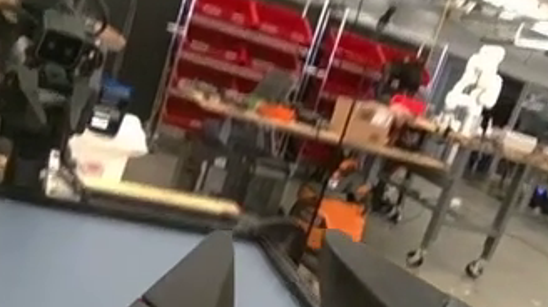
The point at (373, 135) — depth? 319 cm.
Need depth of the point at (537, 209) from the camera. 577 cm.
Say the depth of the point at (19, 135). 67 cm.
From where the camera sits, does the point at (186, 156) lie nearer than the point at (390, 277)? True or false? False.
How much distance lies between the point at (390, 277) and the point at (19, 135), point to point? 69 cm.
